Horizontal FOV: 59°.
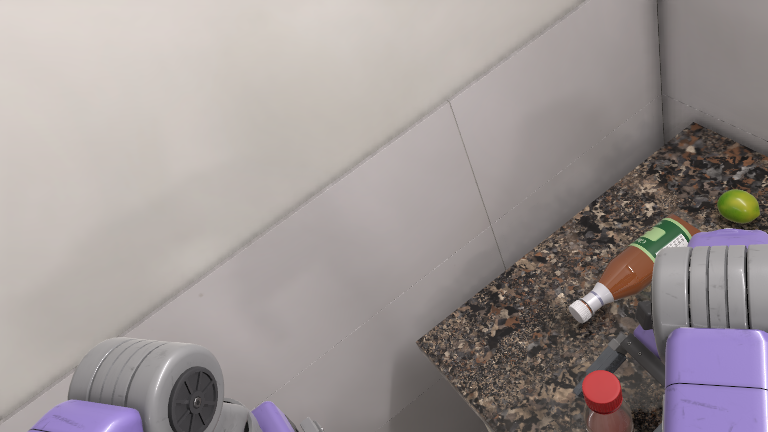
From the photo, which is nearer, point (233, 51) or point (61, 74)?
point (61, 74)

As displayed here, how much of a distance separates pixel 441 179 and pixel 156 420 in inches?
27.47

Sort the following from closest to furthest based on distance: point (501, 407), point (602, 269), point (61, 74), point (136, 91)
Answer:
point (61, 74) → point (136, 91) → point (501, 407) → point (602, 269)

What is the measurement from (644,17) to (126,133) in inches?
31.87

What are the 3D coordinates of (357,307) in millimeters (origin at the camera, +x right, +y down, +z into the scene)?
(-42, 144, 1066)

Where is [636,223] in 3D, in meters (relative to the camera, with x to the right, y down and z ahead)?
(0.403, 0.012, 1.084)

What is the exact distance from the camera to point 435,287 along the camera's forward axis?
1.146 m

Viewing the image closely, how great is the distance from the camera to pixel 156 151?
76.5 centimetres

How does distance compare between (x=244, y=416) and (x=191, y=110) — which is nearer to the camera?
(x=244, y=416)

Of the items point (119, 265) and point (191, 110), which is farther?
point (119, 265)

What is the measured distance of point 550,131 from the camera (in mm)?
1101

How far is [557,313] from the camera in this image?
1.025 m

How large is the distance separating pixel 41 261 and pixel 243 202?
239 mm

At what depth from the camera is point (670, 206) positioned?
1084 millimetres

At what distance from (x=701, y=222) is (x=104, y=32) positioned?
87.4 centimetres

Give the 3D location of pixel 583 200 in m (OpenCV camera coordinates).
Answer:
(0.367, -0.029, 1.250)

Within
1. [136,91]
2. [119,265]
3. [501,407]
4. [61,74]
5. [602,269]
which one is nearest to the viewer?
[61,74]

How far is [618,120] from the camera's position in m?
1.184

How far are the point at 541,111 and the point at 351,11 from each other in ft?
1.288

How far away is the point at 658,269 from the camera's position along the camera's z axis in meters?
0.506

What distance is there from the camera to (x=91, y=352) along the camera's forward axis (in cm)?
41.5

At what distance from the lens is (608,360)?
2.738 ft

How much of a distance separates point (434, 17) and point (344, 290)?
1.376ft
